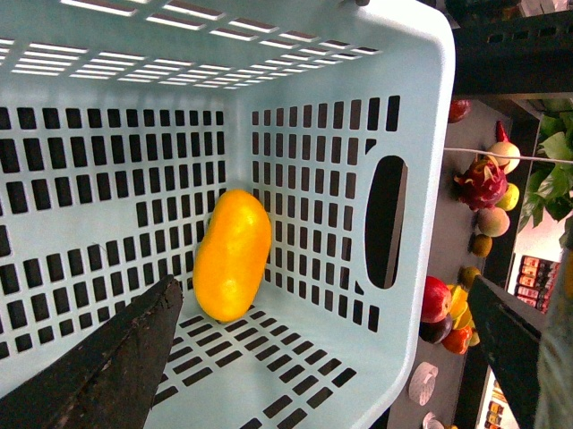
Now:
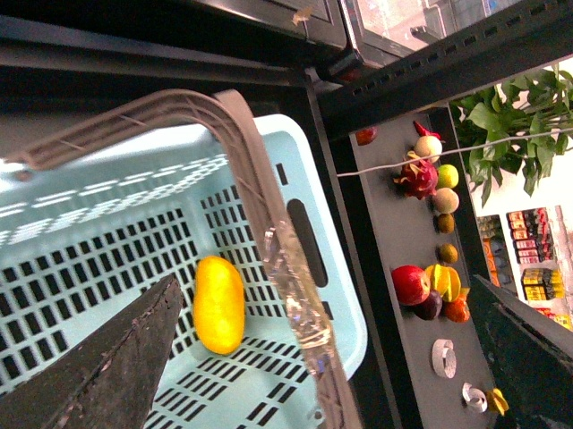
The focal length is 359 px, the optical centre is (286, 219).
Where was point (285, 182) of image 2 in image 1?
[391, 127]
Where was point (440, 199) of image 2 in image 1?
[488, 218]
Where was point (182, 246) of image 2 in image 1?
[208, 164]
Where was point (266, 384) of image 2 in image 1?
[263, 391]
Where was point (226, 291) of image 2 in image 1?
[247, 245]
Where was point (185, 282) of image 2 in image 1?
[198, 213]
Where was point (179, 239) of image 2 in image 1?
[208, 154]
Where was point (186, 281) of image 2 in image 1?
[200, 211]
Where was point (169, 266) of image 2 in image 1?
[184, 185]
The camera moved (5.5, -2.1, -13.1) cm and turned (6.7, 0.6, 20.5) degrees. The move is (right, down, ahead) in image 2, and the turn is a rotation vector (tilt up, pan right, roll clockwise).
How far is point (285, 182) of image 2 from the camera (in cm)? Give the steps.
In image 1: (391, 127)
Lens distortion: small
Corrected for the turn = (391, 127) rotated by (-6.7, -0.6, -20.5) degrees = (354, 141)
Disparity in x = 354 − 285 = 69 px
Pixels from centre = 354 − 286 = 68 px
Depth = (focal length × move right − pixels from centre × move ahead) ÷ disparity = (359 × 5.5 − 68 × (-13.1)) ÷ 69 = (1974.5 − (-890.8)) ÷ 69 = 2865.3 ÷ 69 = 41.5 cm
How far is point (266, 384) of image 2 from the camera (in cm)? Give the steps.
In image 1: (263, 391)
Lens distortion: small
Corrected for the turn = (263, 391) rotated by (-6.7, -0.6, -20.5) degrees = (331, 443)
Disparity in x = 331 − 266 = 65 px
Pixels from centre = 331 − 286 = 45 px
Depth = (focal length × move right − pixels from centre × move ahead) ÷ disparity = (359 × 5.5 − 45 × (-13.1)) ÷ 65 = (1974.5 − (-589.5)) ÷ 65 = 2564 ÷ 65 = 39.4 cm
